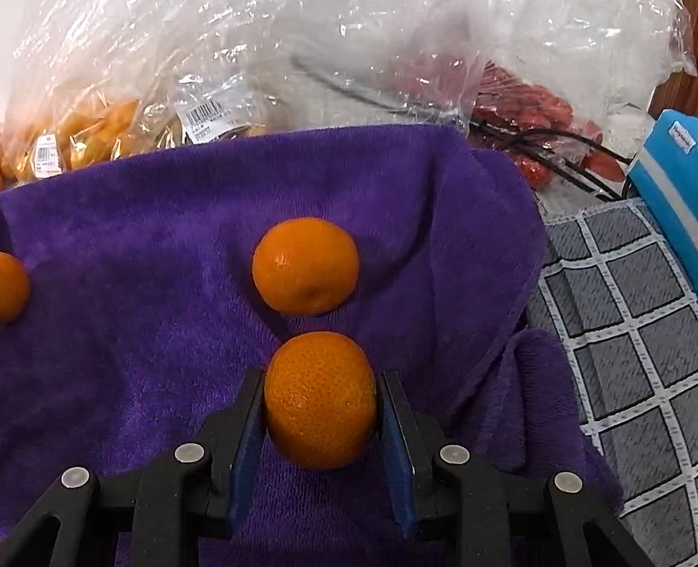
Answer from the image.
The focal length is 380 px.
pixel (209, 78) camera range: 193mm.
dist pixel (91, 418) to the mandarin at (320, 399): 111mm.
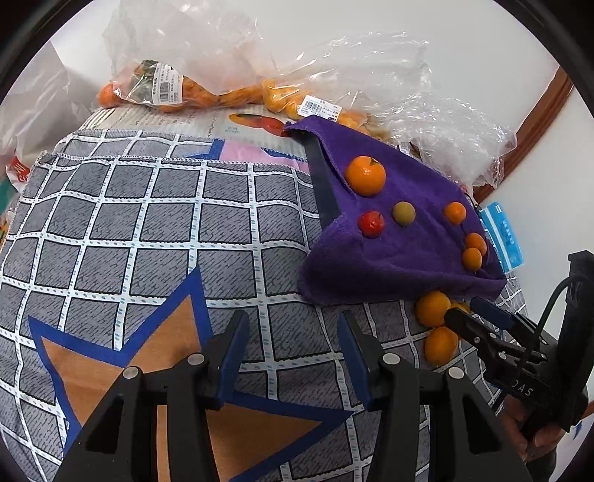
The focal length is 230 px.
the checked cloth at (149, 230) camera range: 131mm.
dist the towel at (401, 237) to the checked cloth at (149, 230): 228mm.
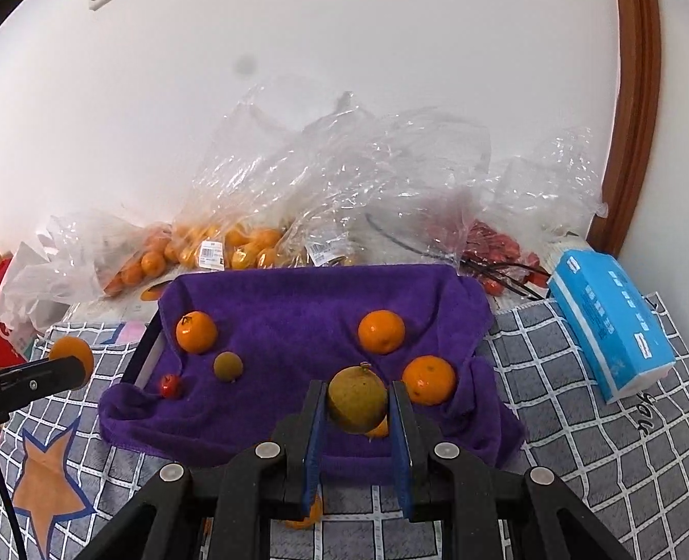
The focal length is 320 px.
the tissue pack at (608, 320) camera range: 208mm.
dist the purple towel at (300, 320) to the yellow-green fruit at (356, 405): 226mm.
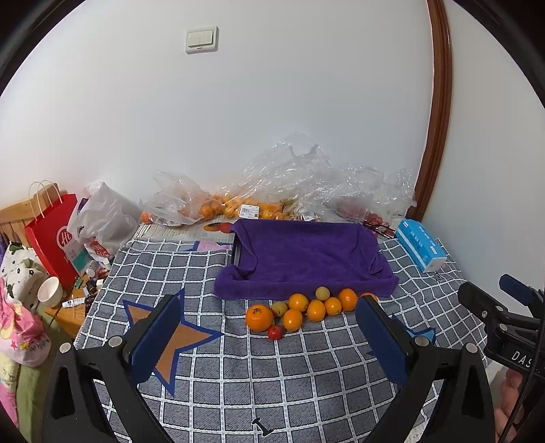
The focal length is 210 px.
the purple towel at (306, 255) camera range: 451mm.
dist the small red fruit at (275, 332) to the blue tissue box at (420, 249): 413mm.
